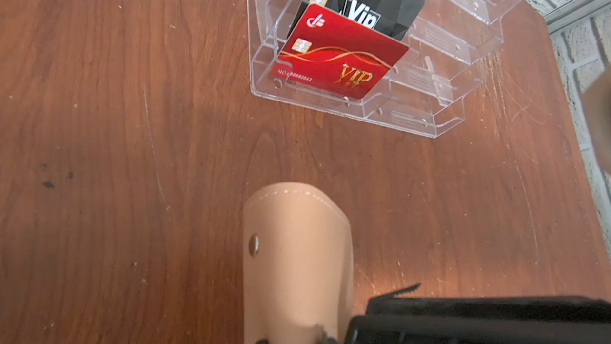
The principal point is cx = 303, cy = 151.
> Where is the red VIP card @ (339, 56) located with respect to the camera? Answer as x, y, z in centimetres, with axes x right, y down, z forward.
(2.8, -6.6, 21.6)
